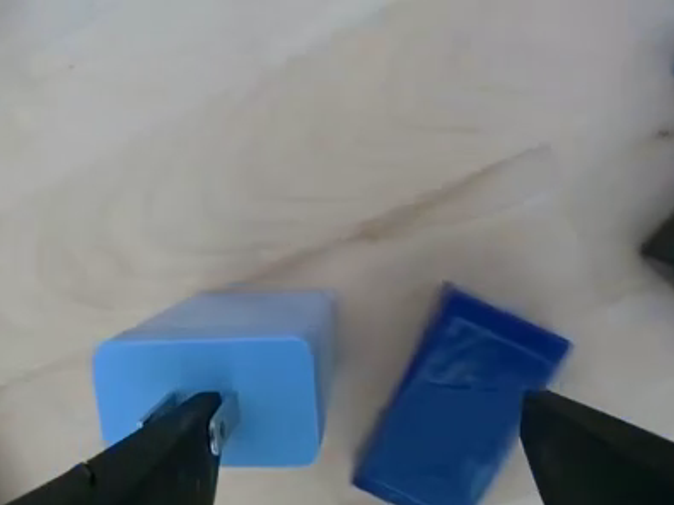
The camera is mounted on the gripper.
<question>Left or right: which direction should I push the dark blue block at (x=461, y=406) to widen its gap from the photo's centre line?
A) left B) right</question>
<answer>B)</answer>
<question>Turn the photo upside down with a half-turn. Is the light blue block at (x=222, y=379) then to the left or right of the dark blue block at (x=461, y=406)?
A) right B) left</question>
<answer>A)</answer>
